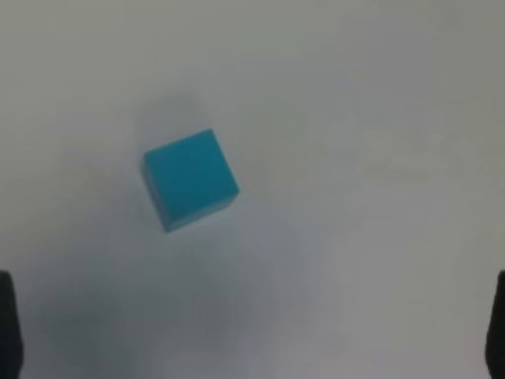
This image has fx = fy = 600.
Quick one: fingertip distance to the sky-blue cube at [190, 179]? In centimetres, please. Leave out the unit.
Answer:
19.4
